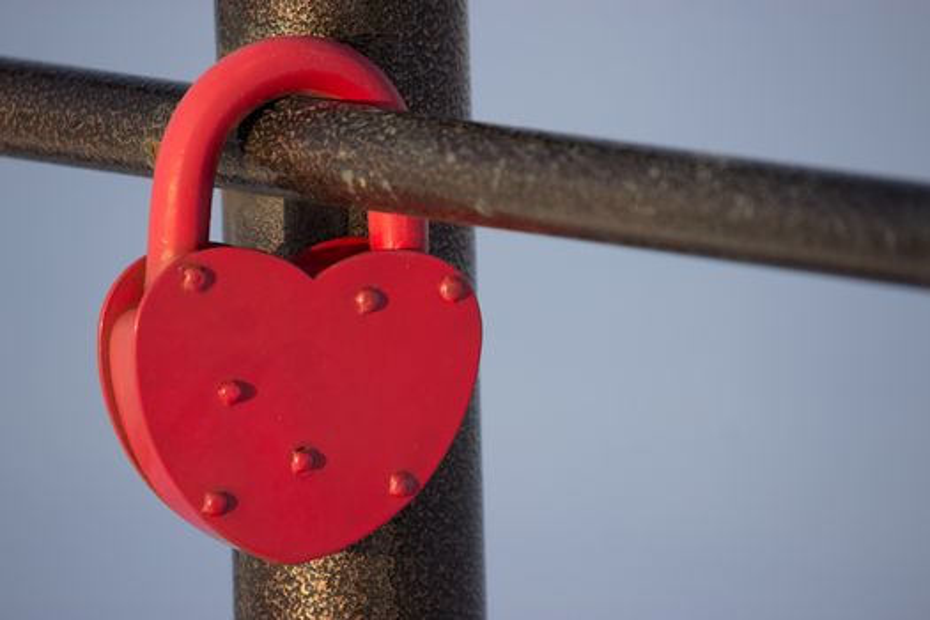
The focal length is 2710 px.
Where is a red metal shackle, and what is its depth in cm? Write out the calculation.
Location: (238, 101)
Endpoints: (153, 201), (372, 66)
Apparent size = √((372 - 153)² + (201 - 66)²) = 257 px
Physical size ≈ 5.2 cm
Distance = focal length × physical size / apparent size = 2710 × 5.2 / 257 = 54.8 cm
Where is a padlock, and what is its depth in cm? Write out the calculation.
Location: (284, 339)
Endpoints: (248, 48), (309, 558)
Apparent size = √((309 - 248)² + (558 - 48)²) = 514 px
Physical size ≈ 10.4 cm
Distance = focal length × physical size / apparent size = 2710 × 10.4 / 514 = 54.8 cm
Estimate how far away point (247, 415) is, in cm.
53.8
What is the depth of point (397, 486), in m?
0.550
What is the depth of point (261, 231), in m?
0.590
